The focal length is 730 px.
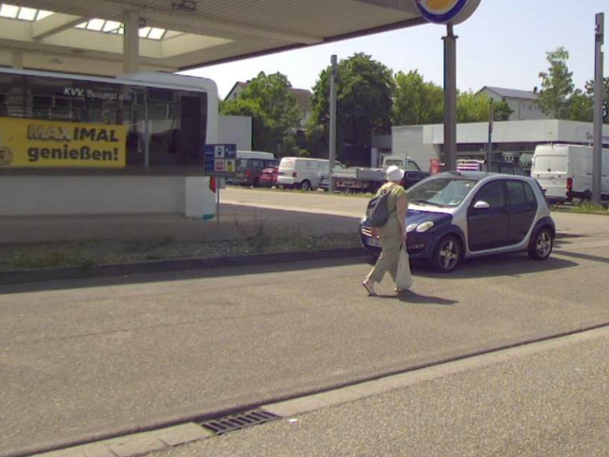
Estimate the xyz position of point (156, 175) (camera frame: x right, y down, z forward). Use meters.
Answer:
(-2.69, -0.95, 13.67)

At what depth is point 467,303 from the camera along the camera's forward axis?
8.71 m

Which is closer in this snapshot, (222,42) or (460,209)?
(460,209)

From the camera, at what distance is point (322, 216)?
2079cm

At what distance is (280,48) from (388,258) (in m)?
14.7

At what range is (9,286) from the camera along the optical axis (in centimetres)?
896

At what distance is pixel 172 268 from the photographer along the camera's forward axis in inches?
405

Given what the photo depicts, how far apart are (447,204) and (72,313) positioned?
5.86m

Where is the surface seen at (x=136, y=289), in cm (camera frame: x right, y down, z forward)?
(-200, 69, 905)

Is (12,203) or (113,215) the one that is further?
(113,215)

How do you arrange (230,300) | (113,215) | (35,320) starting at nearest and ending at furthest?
(35,320)
(230,300)
(113,215)

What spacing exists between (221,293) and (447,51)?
8519mm

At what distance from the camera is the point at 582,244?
1462 centimetres

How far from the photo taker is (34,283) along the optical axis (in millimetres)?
9218

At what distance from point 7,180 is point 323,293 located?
6.10 meters

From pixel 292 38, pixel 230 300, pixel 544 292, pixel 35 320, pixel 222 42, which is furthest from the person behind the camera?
pixel 222 42

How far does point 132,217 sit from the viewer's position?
13479mm

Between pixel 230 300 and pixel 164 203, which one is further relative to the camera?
pixel 164 203

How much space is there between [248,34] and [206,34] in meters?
1.22

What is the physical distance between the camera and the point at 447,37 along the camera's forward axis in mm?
15013

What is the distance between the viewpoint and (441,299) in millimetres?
8990

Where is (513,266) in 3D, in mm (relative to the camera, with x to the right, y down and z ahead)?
(3383, 594, 11581)

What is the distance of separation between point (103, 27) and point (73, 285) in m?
17.6
